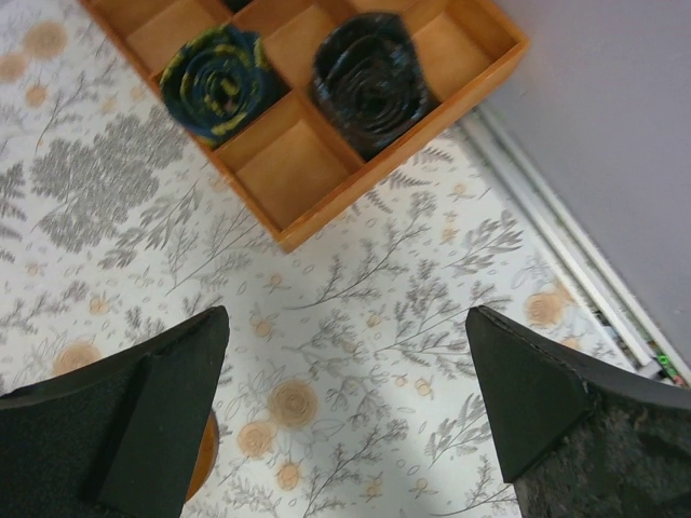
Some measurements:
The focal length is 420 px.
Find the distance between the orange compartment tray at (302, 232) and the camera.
Roughly 33.5cm
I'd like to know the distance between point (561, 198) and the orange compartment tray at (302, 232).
Roughly 24.0cm
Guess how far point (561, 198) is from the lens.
Roughly 38.5cm
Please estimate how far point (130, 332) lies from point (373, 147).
Roughly 25.1cm
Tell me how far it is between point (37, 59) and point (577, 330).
Roughly 54.1cm
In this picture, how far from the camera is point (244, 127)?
Roughly 32.4cm
